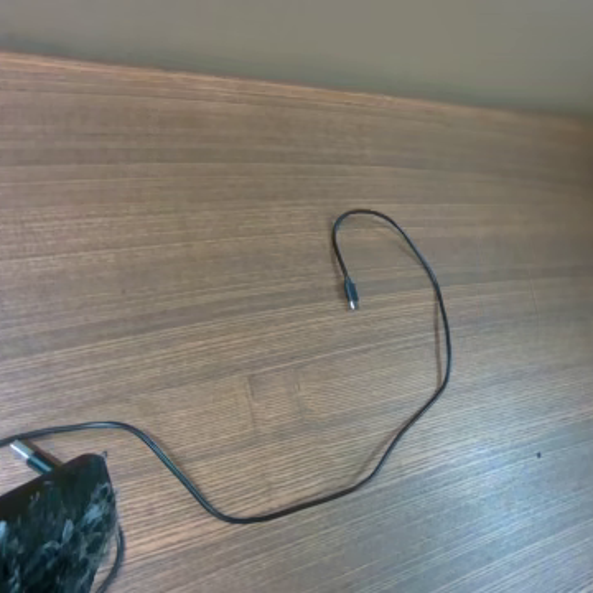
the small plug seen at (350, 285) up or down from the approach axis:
down
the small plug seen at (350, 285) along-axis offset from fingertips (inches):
13.5
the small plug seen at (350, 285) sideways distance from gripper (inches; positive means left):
+0.7
